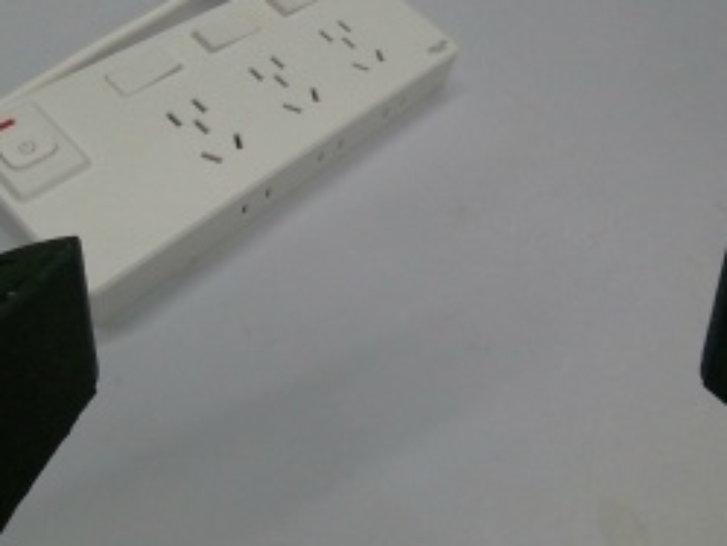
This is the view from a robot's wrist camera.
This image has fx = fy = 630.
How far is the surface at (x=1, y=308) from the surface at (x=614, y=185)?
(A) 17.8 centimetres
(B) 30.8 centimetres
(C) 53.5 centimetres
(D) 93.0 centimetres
(B) 30.8 centimetres
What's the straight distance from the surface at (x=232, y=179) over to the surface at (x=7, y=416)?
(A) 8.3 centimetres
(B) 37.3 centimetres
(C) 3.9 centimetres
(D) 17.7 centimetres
(D) 17.7 centimetres
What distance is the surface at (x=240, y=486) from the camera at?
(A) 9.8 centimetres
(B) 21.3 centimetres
(B) 21.3 centimetres
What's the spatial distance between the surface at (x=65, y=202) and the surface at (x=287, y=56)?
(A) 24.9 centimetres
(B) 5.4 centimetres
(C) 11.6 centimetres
(C) 11.6 centimetres
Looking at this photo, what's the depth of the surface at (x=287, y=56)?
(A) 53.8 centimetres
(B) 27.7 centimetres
(B) 27.7 centimetres
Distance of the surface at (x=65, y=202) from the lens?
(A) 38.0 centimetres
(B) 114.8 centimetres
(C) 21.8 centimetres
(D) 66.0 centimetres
(C) 21.8 centimetres
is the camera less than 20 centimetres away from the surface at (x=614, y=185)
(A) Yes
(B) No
(B) No
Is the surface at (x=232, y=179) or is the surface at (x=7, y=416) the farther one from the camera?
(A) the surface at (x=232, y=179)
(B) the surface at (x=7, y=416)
(A) the surface at (x=232, y=179)
